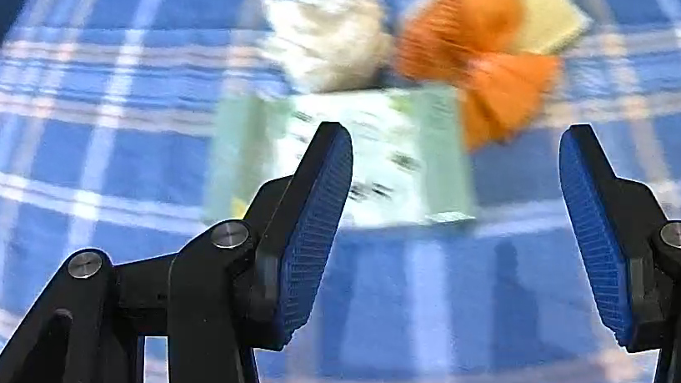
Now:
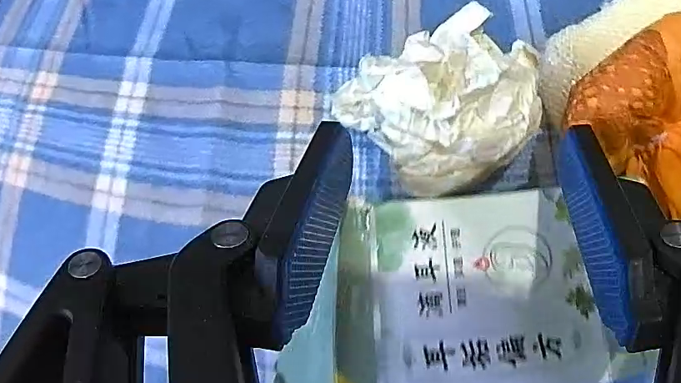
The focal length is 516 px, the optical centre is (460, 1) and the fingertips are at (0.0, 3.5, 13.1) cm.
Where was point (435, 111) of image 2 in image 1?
[307, 28]
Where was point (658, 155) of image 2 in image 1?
[477, 78]
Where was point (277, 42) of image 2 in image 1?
[230, 16]
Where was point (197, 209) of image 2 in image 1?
[169, 121]
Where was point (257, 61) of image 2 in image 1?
[216, 28]
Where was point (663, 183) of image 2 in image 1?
[485, 99]
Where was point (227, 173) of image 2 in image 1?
[191, 98]
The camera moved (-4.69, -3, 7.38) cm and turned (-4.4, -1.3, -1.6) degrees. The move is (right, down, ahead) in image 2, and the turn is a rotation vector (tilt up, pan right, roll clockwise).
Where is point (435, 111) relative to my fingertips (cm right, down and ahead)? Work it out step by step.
Match in image 1: (307, 28)
Lens distortion: small
With the camera's turn undone = (307, 28) rotated by (4.4, 1.3, 1.6) degrees = (320, -16)
Disparity in y = -16 - 111 = -127 px
Pixels from centre = -16 - 1 = -17 px
Depth = (focal length × move down - pixels from centre × move ahead) / disparity = (516 × (-3) - (-17) × 7.38) / (-127) = (-1548 - (-125.46)) / (-127) = -1422.54 / (-127) = 11.2 cm
Right of the camera = (x - centre x) × depth / focal length = (435 - 460) × 11.2 / 516 = -0.5 cm
Down from the camera = (y - centre y) × depth / focal length = (111 - 1) × 11.2 / 516 = 2.4 cm
From the fingertips = (right, down, depth) - fingertips = (-0.5, 2.4, 11.2) - (0.0, 3.5, 13.1) = (-0.5, -1.1, -1.9) cm
Between the fingers? maybe
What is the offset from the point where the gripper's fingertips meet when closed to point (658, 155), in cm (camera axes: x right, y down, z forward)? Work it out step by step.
Match in image 1: (477, 78)
Lens distortion: too large to triangulate
Depth by eye ≈ 13.8 cm
Right of the camera ≈ 5.8 cm
Down from the camera ≈ 4.5 cm
From the fingertips = (right, down, depth) - fingertips = (5.8, 4.5, 13.8) - (0.0, 3.5, 13.1) = (5.8, 1.0, 0.7) cm
Between the fingers? no
